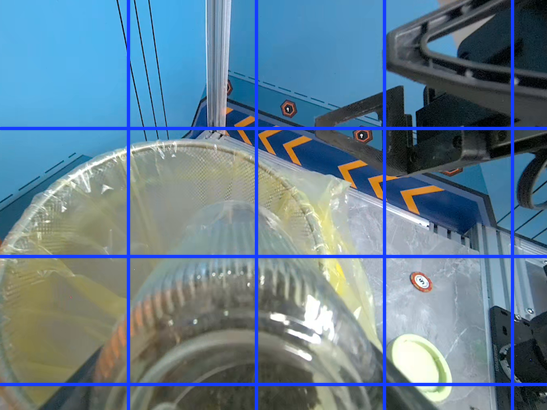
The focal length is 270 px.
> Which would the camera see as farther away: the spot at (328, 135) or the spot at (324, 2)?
spot at (324, 2)
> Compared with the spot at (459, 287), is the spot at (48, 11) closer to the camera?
Yes.
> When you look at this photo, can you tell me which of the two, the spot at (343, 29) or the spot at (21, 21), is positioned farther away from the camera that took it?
spot at (343, 29)
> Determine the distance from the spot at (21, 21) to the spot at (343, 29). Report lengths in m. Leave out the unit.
0.548
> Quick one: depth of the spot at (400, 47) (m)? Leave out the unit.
0.123
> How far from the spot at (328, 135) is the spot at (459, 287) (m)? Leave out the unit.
0.539
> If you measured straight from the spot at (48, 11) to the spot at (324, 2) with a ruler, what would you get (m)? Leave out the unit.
0.483
